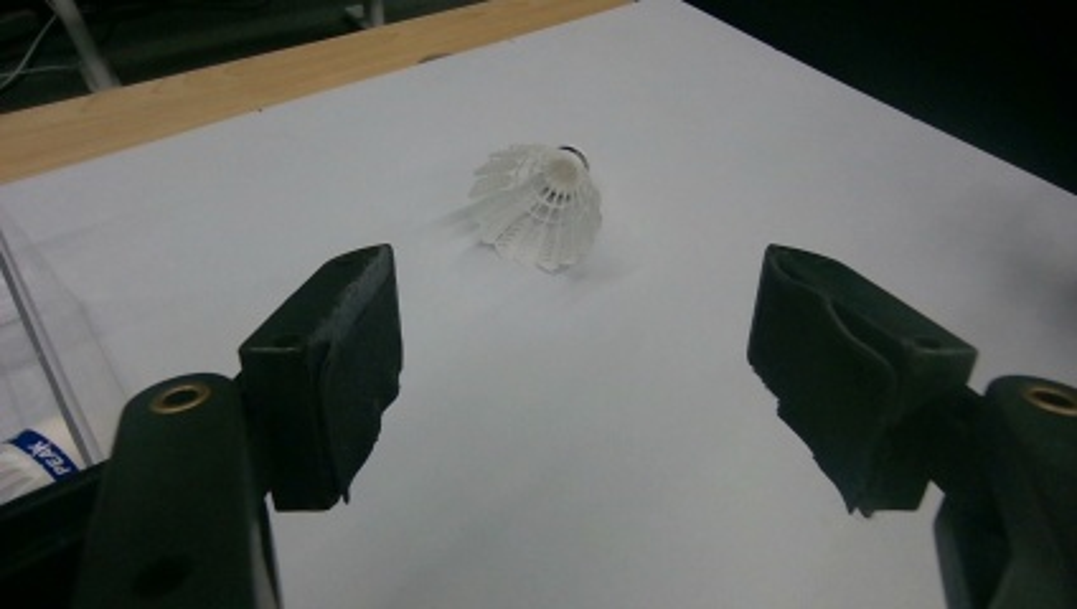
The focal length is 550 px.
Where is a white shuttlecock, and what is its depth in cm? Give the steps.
Position in the image: (529, 216)
Edge pixels: (471, 208), (598, 208)
Size in pixels = 598 - 471 = 127 px
Physical size: about 6.3 cm
Distance = focal length * physical size / size in pixels = 550 * 6.3 / 127 = 27.3 cm
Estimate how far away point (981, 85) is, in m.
0.43
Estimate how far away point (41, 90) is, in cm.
128.4
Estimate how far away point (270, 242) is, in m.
0.27
